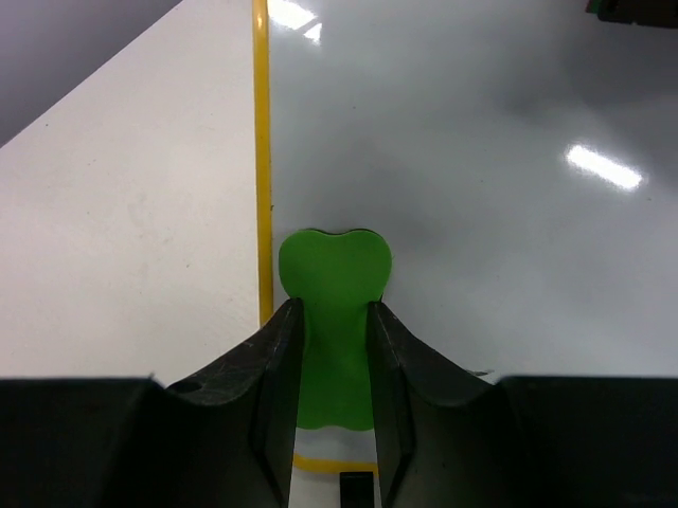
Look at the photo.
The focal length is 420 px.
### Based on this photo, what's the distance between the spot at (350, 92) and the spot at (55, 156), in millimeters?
Roughly 258 mm

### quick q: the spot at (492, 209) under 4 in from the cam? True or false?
False

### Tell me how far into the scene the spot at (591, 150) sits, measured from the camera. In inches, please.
Roughly 5.9 in

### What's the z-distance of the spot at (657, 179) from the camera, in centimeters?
Roughly 14.8 cm

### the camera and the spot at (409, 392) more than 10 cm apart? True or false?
False

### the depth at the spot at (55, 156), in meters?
Roughly 0.303 m

